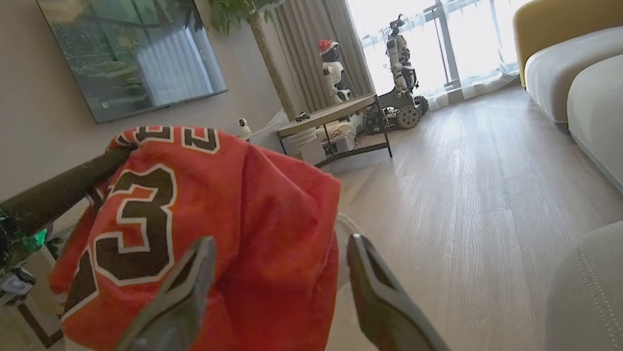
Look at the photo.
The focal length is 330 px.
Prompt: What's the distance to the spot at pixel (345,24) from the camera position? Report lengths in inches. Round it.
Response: approx. 139in

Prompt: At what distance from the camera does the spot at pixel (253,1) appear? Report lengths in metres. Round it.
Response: approx. 2.96m

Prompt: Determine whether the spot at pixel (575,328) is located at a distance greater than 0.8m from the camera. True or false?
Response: false

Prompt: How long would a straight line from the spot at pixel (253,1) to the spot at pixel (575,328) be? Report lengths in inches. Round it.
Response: approx. 126in

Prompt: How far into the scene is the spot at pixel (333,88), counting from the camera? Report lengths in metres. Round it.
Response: approx. 3.32m

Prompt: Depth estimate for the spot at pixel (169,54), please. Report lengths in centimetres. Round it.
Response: approx. 225cm

